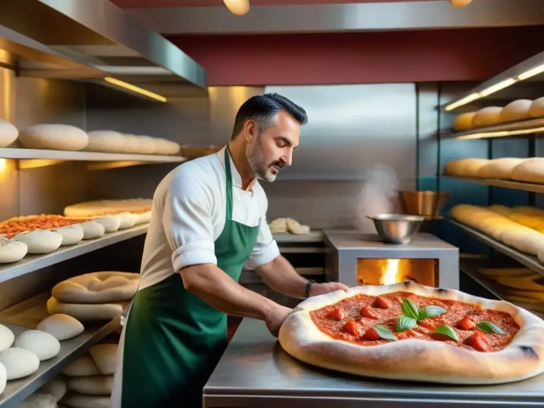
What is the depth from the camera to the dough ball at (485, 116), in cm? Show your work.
Edge pixels: (472, 118), (500, 114)
Physical size parallel to the image plane: about 19.5 cm
Size in pixels = sqrt((500 - 472)^2 + (118 - 114)^2) = 28 px
Focal length: about 530 px
Depth = focal length * physical size / size in pixels = 530 * 19.5 / 28 = 369.1 cm
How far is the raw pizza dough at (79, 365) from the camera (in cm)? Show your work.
Edge pixels: (62, 373), (99, 370)
Physical size parallel to the image plane: about 19.5 cm
Size in pixels = sqrt((99 - 62)^2 + (373 - 370)^2) = 37 px
Depth = focal length * physical size / size in pixels = 530 * 19.5 / 37 = 279.3 cm
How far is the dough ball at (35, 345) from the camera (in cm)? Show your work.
Edge pixels: (21, 333), (57, 354)
Physical size parallel to the image plane: about 17.9 cm
Size in pixels = sqrt((57 - 21)^2 + (354 - 333)^2) = 42 px
Depth = focal length * physical size / size in pixels = 530 * 17.9 / 42 = 225.9 cm
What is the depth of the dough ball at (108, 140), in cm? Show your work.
Edge pixels: (88, 140), (125, 142)
Physical size parallel to the image plane: about 22.0 cm
Size in pixels = sqrt((125 - 88)^2 + (142 - 140)^2) = 37 px
Depth = focal length * physical size / size in pixels = 530 * 22.0 / 37 = 315.1 cm
